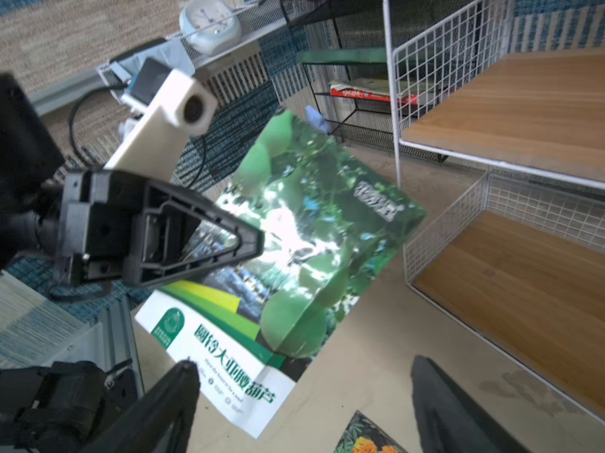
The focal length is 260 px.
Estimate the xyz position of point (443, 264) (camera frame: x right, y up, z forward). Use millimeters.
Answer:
(227, -56, 424)

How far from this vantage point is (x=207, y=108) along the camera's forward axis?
0.652 feet

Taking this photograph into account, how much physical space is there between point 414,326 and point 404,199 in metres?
0.292

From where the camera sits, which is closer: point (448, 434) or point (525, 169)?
point (448, 434)

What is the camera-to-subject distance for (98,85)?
0.481m

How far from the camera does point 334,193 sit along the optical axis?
0.529 feet

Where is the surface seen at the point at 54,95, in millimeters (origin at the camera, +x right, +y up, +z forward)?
(-425, 210, 451)

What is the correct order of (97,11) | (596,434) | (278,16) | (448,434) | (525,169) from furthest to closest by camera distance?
(278,16)
(97,11)
(596,434)
(525,169)
(448,434)

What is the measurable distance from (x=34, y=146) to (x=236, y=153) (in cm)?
54.3

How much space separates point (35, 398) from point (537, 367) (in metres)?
0.590

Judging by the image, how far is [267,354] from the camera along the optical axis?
0.520 feet

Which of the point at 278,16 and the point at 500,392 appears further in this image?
the point at 278,16

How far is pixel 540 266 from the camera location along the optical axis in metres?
0.374

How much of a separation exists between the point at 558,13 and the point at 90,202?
584 mm

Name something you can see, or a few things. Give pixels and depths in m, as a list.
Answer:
- shelf (562, 114): 0.206 m
- seed bag (309, 236): 0.161 m

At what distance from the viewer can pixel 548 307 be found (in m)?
0.335

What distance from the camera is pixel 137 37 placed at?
50.2cm

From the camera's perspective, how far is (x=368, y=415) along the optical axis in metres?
0.330
